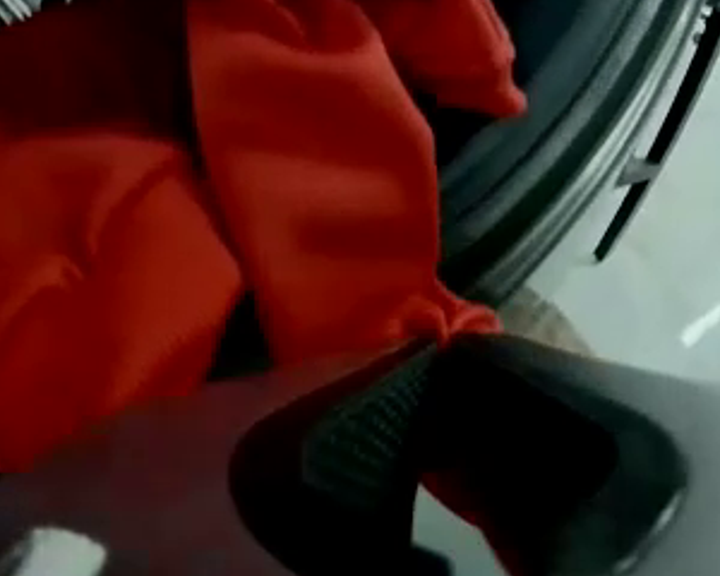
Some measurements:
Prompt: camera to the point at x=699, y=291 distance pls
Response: In camera coordinates, the point at x=699, y=291 has a depth of 84.9 centimeters.

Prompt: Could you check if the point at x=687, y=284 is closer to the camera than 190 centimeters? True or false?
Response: true

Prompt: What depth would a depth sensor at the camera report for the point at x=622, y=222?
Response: In camera coordinates, the point at x=622, y=222 has a depth of 77.1 centimeters.

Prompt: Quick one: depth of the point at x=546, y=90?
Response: In this image, the depth of the point at x=546, y=90 is roughly 13.7 centimeters.

